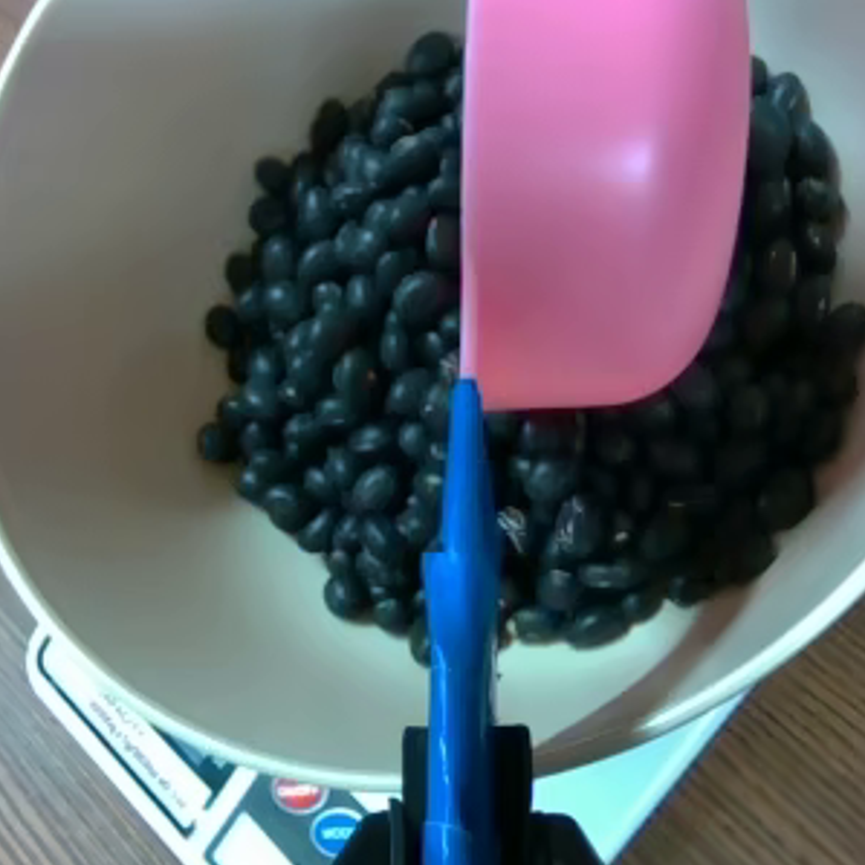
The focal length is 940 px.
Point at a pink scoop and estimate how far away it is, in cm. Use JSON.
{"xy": [608, 88], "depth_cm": 10.4}
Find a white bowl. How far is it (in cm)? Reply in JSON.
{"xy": [157, 88], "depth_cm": 18.3}
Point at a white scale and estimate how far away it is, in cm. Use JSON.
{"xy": [256, 831], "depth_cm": 21.9}
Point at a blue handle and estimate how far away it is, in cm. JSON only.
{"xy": [461, 863], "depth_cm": 8.0}
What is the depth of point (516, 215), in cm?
10.8
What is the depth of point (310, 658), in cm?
16.8
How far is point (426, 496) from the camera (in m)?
0.17
